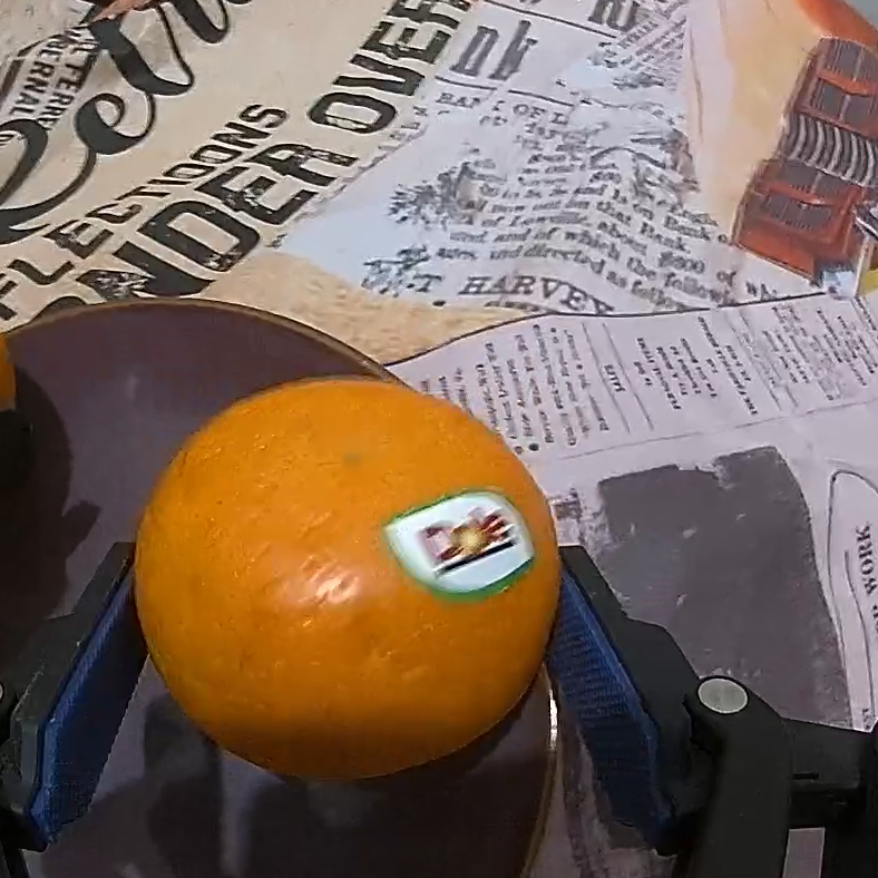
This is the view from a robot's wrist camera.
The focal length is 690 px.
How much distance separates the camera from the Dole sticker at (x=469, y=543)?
I'd estimate 8.4 cm.
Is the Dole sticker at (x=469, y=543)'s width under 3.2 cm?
Yes
